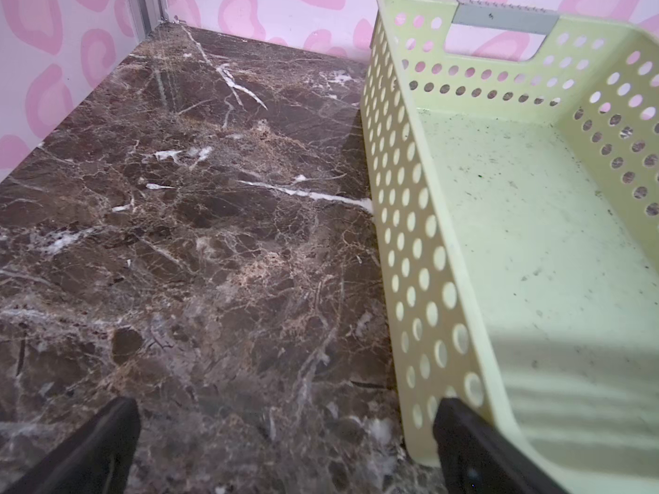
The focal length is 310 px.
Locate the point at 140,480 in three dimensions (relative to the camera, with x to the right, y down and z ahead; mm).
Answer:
(-80, 92, 125)

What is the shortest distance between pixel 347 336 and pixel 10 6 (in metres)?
0.340

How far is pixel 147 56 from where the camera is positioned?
290 mm

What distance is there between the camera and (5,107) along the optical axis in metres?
0.220

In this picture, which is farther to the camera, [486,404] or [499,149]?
[499,149]

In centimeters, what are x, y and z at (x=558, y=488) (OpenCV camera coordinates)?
(4.5, 4.5, 7.2)

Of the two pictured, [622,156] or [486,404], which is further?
[622,156]

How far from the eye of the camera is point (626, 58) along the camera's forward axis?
268mm

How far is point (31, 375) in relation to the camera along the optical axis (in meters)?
0.134

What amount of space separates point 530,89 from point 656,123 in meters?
0.088

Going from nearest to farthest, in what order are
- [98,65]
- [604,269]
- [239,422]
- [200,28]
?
[239,422] → [604,269] → [98,65] → [200,28]

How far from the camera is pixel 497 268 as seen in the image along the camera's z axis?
0.224 meters

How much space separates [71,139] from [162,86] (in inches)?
3.63

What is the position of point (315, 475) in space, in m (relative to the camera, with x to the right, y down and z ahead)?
(-0.007, 0.094, 0.142)

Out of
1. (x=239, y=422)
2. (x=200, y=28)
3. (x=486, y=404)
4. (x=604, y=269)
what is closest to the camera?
(x=486, y=404)

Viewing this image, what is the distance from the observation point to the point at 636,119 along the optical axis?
26.2 centimetres

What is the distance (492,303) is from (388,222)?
80mm

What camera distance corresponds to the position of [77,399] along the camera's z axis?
5.26 inches

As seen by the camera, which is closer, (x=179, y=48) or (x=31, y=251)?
(x=31, y=251)

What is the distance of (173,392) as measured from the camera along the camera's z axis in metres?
0.144

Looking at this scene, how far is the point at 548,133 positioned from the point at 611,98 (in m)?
0.049

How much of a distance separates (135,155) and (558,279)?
30.5 cm

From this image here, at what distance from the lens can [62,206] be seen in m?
0.183
